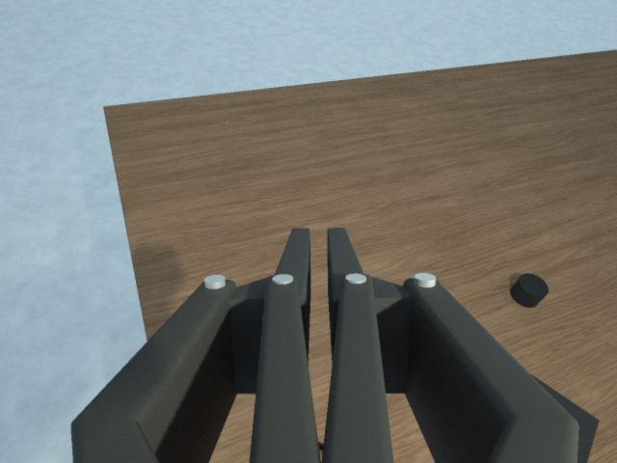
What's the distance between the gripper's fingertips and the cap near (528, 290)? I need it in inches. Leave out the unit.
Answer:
15.7
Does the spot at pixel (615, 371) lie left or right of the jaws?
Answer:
right
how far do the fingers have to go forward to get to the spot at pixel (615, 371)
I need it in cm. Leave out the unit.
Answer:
24.1
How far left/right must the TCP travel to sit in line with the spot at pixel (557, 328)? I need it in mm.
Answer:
right 266
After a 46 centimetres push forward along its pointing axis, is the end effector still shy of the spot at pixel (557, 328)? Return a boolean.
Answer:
False
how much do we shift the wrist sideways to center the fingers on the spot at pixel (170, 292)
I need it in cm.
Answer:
left 15.4
